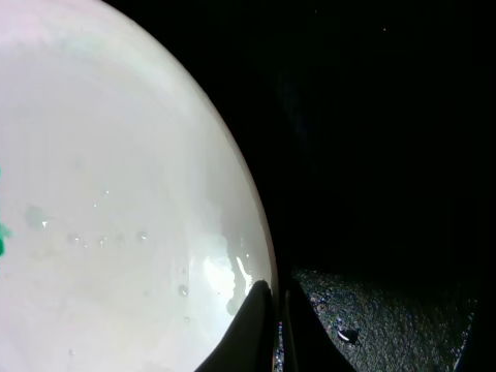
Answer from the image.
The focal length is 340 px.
Looking down the gripper's axis, the fingertips are behind the white plate located at (x=134, y=257) by 0.028 m.
To reach the white plate located at (x=134, y=257), the hand has to go left.
